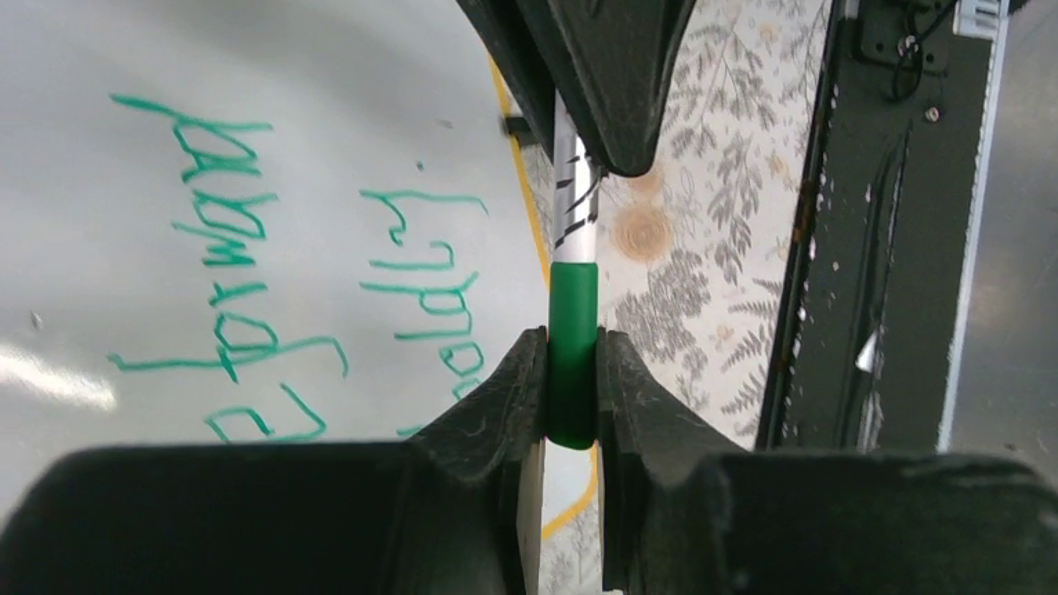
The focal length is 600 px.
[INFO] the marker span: 7.0 centimetres
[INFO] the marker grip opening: 1.0 centimetres
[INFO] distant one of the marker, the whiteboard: the whiteboard
